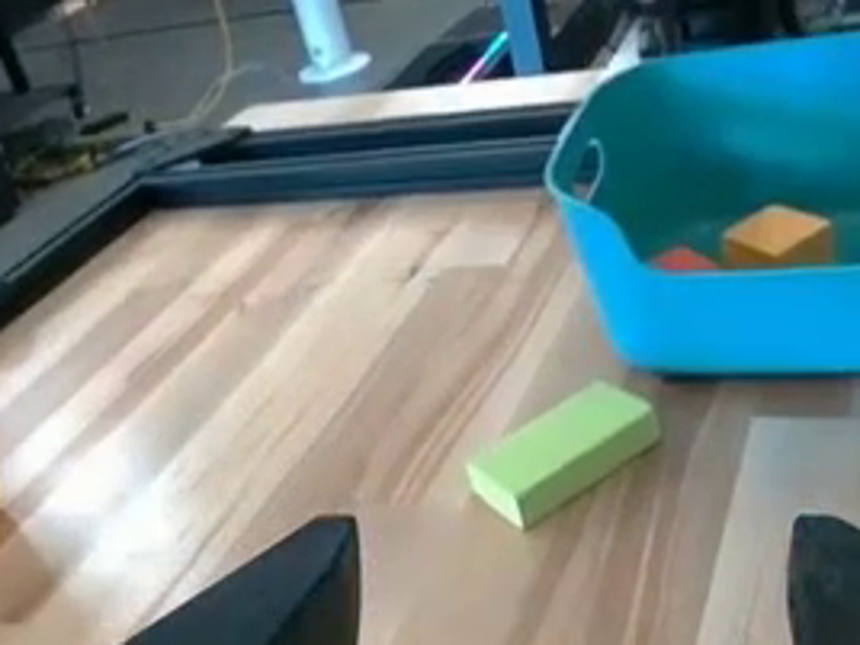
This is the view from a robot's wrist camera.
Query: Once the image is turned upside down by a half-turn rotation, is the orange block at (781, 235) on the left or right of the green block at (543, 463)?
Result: left
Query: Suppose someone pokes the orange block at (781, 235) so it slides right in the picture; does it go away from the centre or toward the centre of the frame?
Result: away from the centre
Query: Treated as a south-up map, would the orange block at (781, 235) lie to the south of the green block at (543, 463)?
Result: yes
